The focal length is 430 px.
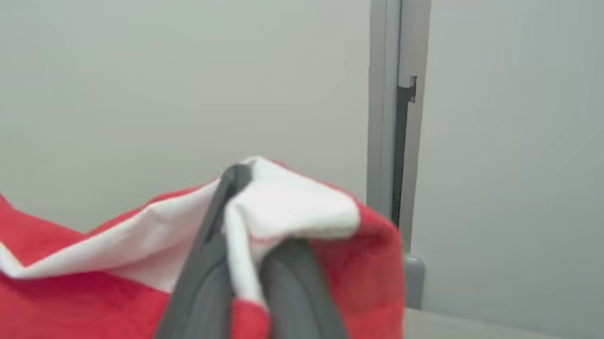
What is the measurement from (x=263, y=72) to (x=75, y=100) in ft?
1.223

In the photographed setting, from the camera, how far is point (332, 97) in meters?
0.582

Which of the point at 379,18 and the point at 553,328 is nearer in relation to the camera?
the point at 379,18

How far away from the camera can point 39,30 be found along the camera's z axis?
2.264ft

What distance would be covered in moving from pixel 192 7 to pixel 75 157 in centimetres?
39.6

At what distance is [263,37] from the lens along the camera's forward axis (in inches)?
22.77

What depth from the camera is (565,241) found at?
563 millimetres

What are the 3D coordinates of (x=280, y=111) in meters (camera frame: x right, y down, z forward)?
(-0.032, -0.083, 0.614)

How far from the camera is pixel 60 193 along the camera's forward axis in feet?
2.745

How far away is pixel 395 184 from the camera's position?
621mm

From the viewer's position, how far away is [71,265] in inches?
4.79

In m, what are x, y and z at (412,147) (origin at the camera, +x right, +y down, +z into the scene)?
(0.143, -0.030, 0.578)

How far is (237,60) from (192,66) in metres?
0.076

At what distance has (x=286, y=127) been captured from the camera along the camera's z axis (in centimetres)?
61.9

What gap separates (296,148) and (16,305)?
0.515 meters

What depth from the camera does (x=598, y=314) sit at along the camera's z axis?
0.588 meters

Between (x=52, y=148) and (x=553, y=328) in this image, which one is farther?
(x=52, y=148)

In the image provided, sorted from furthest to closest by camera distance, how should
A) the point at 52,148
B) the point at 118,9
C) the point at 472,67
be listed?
the point at 52,148 → the point at 118,9 → the point at 472,67

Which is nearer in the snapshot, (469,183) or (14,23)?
(469,183)

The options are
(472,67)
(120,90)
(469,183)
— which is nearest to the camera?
(472,67)

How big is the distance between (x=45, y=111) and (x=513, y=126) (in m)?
0.770

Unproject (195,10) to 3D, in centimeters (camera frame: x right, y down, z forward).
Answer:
(-15.1, -22.8, 59.2)

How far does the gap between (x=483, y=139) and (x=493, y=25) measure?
0.135 metres
